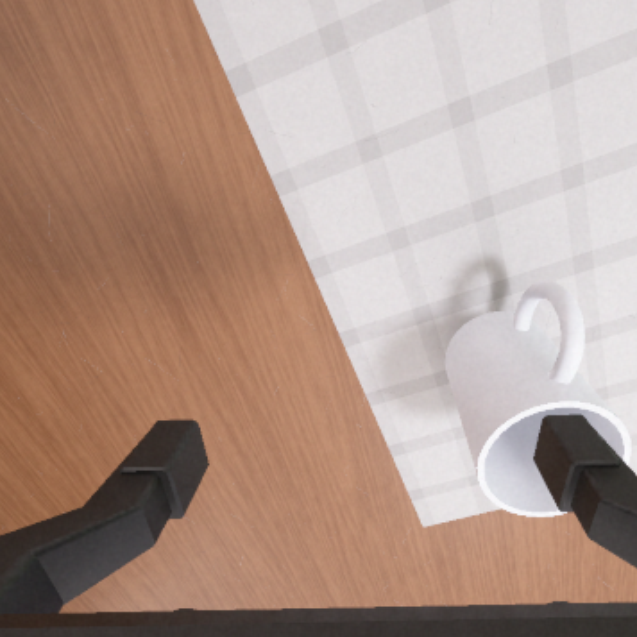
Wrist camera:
From the viewpoint, the surface at column 426, row 526 is farther than the mug seen at column 521, row 385 by approximately 16.1 cm.
Comparing the surface at column 453, row 532 and the surface at column 537, row 310, the more distant object is the surface at column 453, row 532.
From the viewpoint of this photo, the surface at column 485, row 303 is 25.7 cm away.
